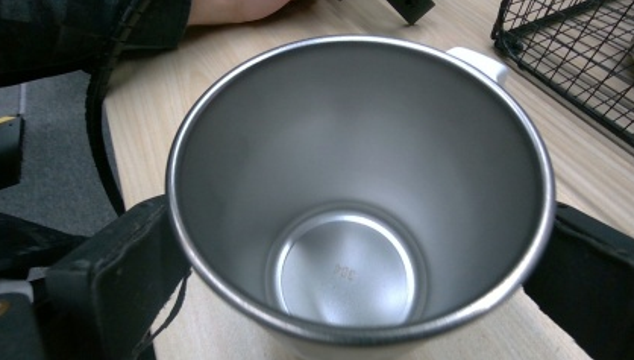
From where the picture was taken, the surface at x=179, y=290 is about 15.8 cm away.
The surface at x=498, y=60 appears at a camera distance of 24.8 cm.
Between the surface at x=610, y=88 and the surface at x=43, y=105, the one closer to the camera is the surface at x=610, y=88.
